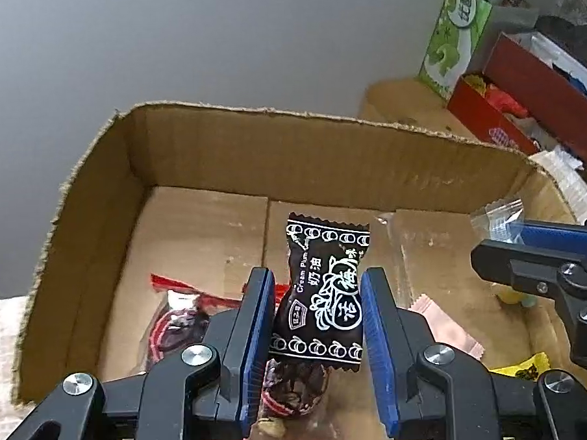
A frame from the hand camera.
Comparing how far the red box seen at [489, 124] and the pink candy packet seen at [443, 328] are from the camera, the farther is the red box.
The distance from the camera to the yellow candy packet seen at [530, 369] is 18 centimetres.
